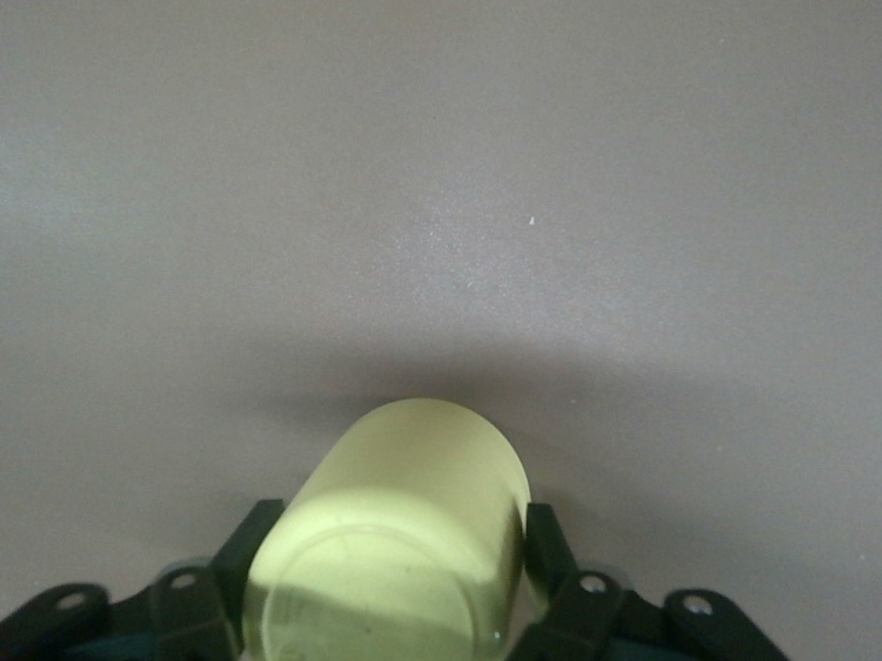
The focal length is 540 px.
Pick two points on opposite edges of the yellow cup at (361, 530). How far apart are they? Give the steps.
True span: about 6.3 cm
Opposite edges: (273, 530), (521, 530)
Span in the image = 521 - 273 = 248 px
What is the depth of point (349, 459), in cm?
13.7
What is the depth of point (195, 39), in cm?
19.7
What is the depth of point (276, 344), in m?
0.19
